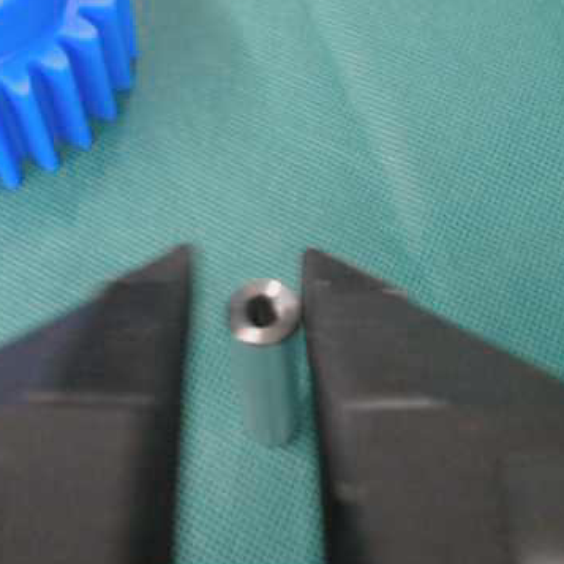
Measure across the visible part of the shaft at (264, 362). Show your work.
Actual size ≈ 1.0 cm
Opposite edges: (231, 362), (293, 362)
Size in pixels = 293 − 231 = 62 px
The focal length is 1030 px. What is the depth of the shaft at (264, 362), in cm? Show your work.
Distance = focal length × actual size / size in pixels = 1030 × 1.0 / 62 = 16.6 cm
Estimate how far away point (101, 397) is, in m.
0.10
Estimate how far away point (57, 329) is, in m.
0.11
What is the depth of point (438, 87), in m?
0.24
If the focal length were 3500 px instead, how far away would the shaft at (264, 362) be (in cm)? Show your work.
Distance = focal length × actual size / size in pixels = 3500 × 1.0 / 62 = 56.5 cm
